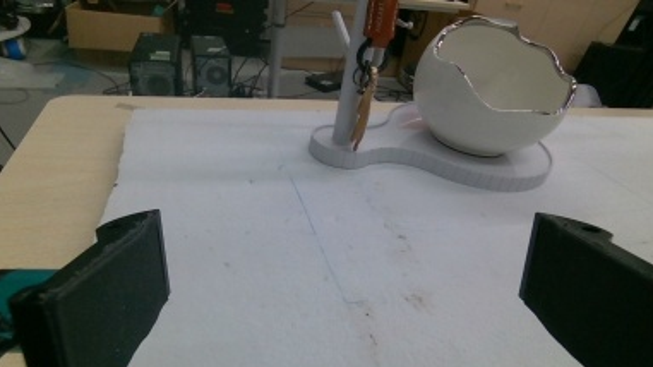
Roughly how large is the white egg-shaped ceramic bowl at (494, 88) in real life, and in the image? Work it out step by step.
Physical size ~ 12.7 cm
Opposite edges: (429, 45), (546, 134)
Apparent size = sqrt((546 - 429)**2 + (134 - 45)**2) = 147 px
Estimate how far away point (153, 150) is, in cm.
31.0
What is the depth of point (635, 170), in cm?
40.6
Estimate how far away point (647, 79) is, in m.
1.187
